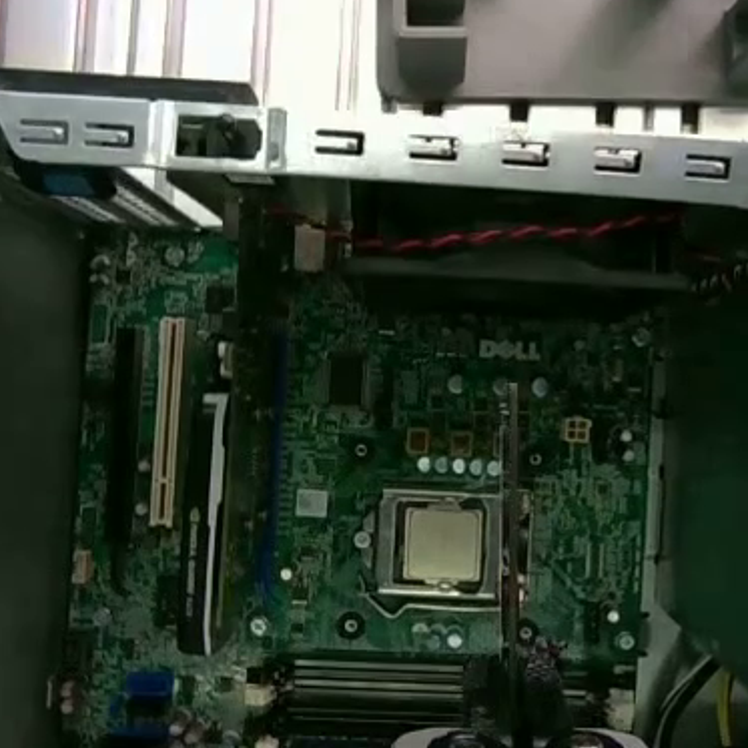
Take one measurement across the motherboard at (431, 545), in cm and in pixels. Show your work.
Actual size ≈ 24.2 cm
Endpoints: (78, 517), (640, 562)
Apparent size = √((640 − 78)² + (562 − 517)²) = 564 px
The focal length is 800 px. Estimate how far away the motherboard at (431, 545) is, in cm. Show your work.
Distance from the camera = focal length × actual size ÷ apparent size = 800 × 24.2 ÷ 564 = 34.3 cm
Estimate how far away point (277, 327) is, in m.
0.324
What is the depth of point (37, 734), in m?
0.316
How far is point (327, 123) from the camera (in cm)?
18.7
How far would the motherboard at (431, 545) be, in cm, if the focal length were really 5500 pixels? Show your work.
Distance from the camera = focal length × actual size ÷ apparent size = 5500 × 24.2 ÷ 564 = 236.0 cm
